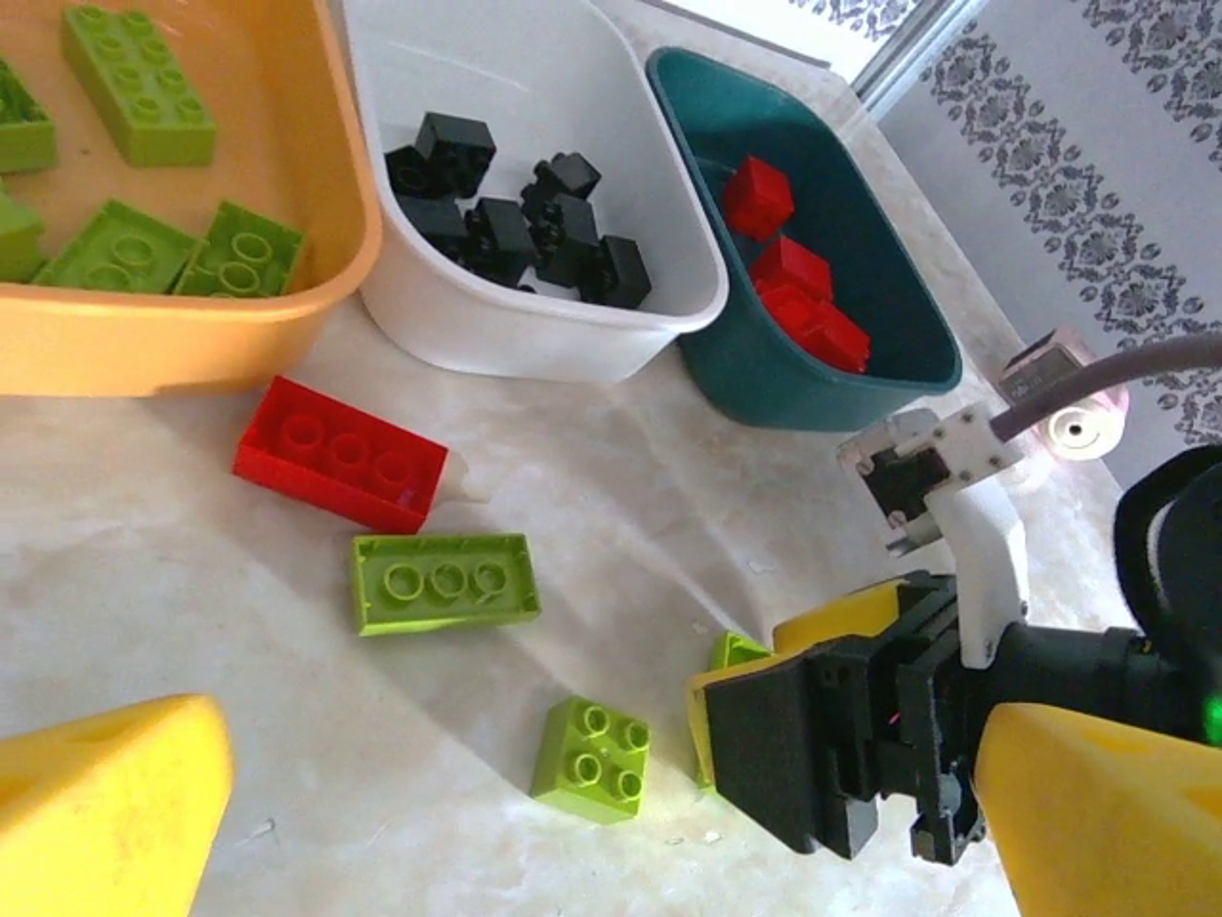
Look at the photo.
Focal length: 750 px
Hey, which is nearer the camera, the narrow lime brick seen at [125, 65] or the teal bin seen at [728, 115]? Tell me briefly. The narrow lime brick, by the look of it.
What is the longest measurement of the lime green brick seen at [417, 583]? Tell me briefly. 6.4 cm or so.
